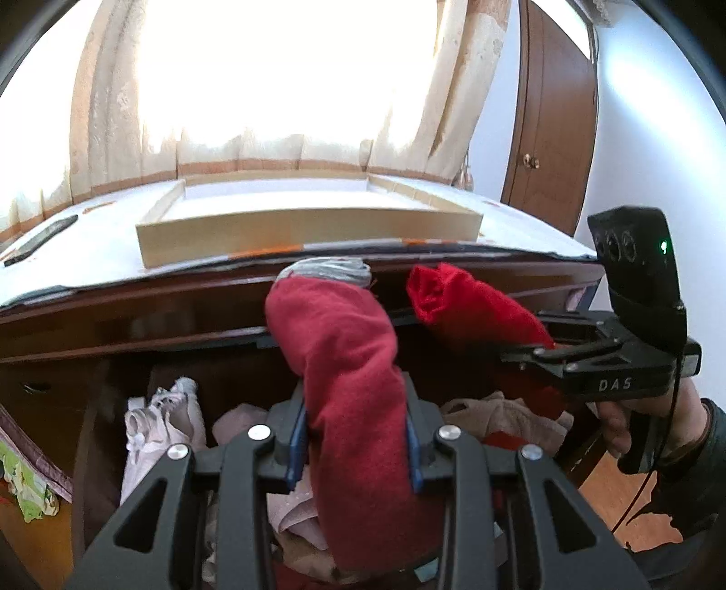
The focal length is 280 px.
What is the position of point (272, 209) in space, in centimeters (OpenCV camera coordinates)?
(-5.1, -6.2, 15.9)

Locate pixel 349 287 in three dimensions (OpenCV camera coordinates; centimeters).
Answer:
(-0.3, -1.0, 12.4)

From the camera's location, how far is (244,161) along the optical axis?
1.852 ft

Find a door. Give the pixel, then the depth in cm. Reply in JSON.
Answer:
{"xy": [553, 113], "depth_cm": 78.4}

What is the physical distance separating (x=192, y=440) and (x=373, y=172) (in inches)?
29.30

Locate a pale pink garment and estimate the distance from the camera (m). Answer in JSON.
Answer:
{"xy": [159, 417], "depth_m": 0.155}

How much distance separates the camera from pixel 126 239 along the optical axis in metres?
0.177

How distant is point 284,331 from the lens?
0.115 meters

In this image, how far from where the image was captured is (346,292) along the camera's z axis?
0.400ft

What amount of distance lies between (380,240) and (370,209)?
0.024 metres

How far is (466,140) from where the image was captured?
2.339 feet

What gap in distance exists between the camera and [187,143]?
47.2cm

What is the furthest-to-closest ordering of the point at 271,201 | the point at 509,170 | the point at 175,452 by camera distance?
the point at 509,170, the point at 271,201, the point at 175,452

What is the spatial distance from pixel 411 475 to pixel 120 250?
240 mm

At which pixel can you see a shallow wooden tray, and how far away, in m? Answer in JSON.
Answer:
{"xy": [308, 231], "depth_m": 0.176}

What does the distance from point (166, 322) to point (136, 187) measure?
0.591 metres

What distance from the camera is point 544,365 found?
0.121m

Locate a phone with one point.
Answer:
(41, 240)

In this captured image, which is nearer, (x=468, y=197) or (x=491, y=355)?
(x=491, y=355)

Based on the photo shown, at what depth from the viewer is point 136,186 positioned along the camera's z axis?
472 millimetres

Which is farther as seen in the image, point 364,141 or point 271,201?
point 364,141
